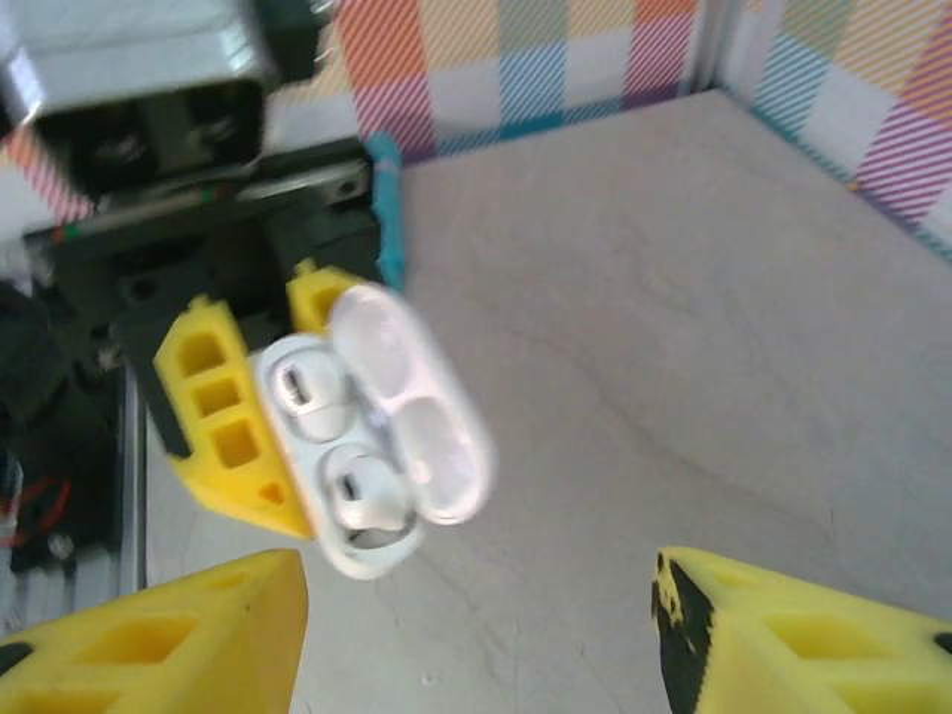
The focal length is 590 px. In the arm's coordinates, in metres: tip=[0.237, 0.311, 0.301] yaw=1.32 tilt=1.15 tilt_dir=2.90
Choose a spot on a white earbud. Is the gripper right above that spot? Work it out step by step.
White earbud: at (308, 380)
Spot straight below the gripper: below the image
Gap right in the image ≈ -0.037 m
Gap up in the image ≈ 0.048 m
Image right, in the arm's axes = (cos(yaw), sin(yaw)) = (cos(1.32), sin(1.32)) = (0.248, 0.969)
Image up, in the arm's axes = (-sin(yaw), cos(yaw)) = (-0.969, 0.248)
Move = gap right × image right + gap up × image up = -0.037 × (0.248, 0.969) + 0.048 × (-0.969, 0.248) = (-0.056, -0.024) m
New position = tip + move = (0.237, 0.311) + (-0.056, -0.024) = (0.181, 0.287) m
Length of the move = √((-0.056)² + (-0.024)²) = 0.061 m
Lined up (within 0.02 m)? 0.061 ≥ 0.02, so no
